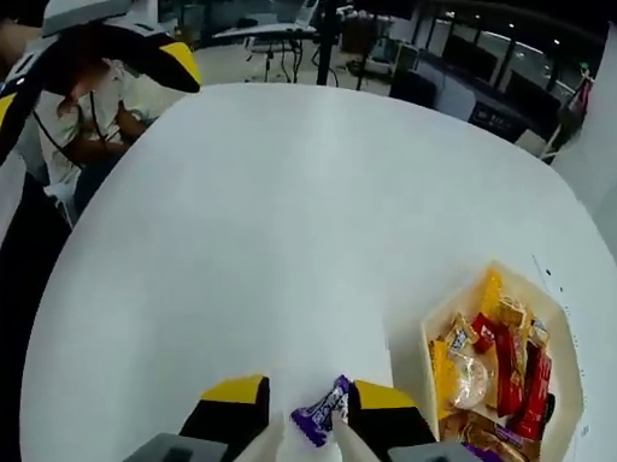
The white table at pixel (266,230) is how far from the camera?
Roughly 21.3 centimeters
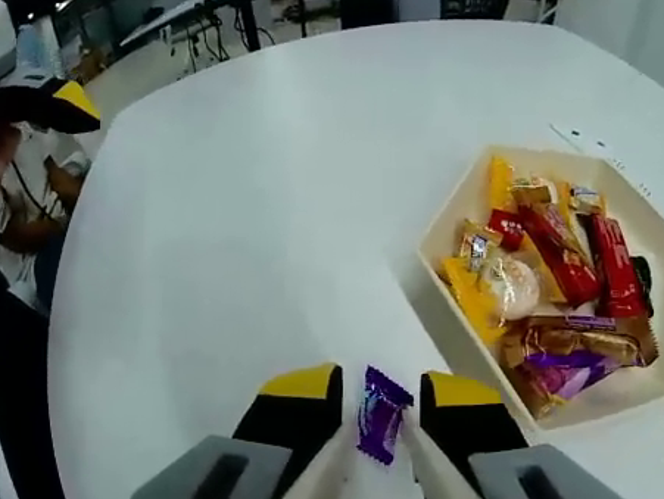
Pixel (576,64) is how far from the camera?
Roughly 37.6 centimeters
